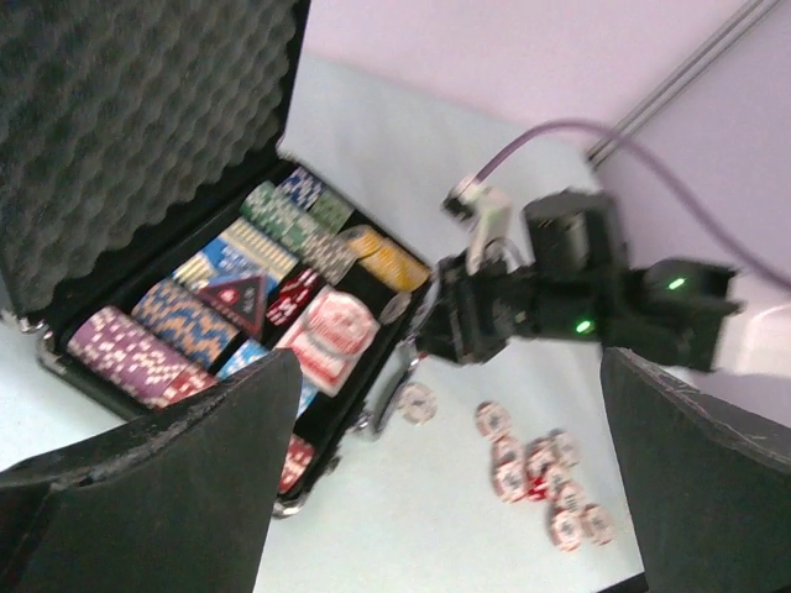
Query: Lateral offset, tool tip to the case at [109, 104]?
[1] left by 0.199 m
[2] right by 0.199 m
Result: [1]
Query: Is the fingertip distance to the white chip at [418, 407] shorter than 0.2 m?
[1] No
[2] Yes
Result: [1]
Query: how far do I still have to push forward to be even with the case
[1] 0.203 m
[2] 0.408 m
Result: [1]
